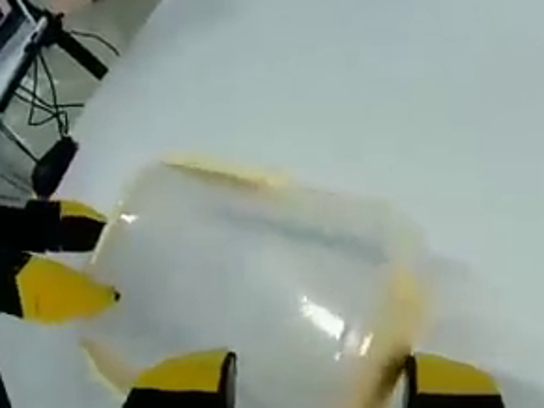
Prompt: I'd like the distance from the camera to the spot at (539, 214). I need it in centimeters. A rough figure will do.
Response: The depth of the spot at (539, 214) is 16 centimeters.

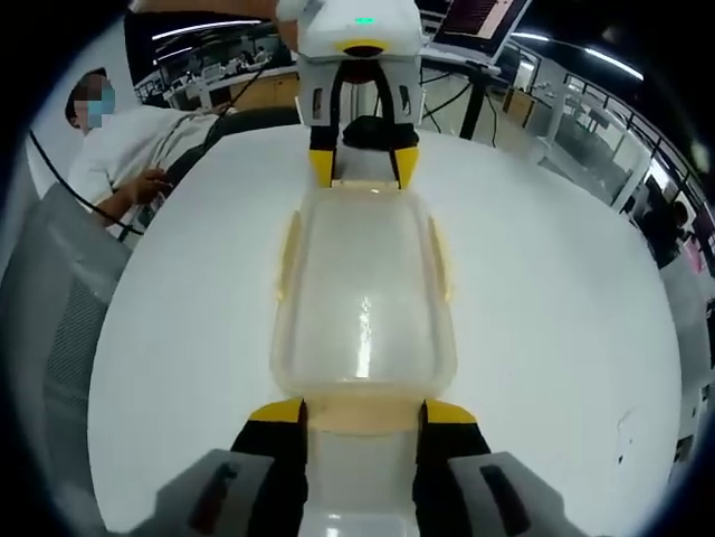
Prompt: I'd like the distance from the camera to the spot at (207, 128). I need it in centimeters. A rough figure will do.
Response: The depth of the spot at (207, 128) is 53 centimeters.

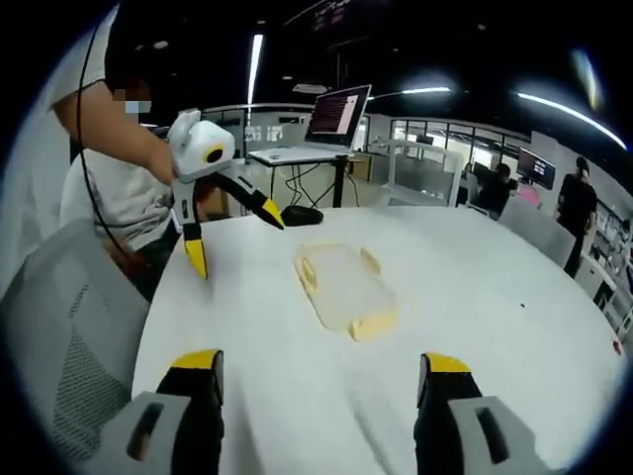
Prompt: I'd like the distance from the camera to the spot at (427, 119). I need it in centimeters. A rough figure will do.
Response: The depth of the spot at (427, 119) is 386 centimeters.

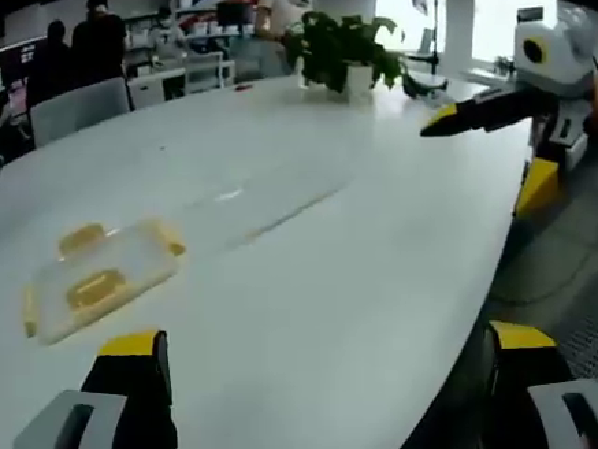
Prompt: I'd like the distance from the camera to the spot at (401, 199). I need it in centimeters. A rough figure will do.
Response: The depth of the spot at (401, 199) is 35 centimeters.

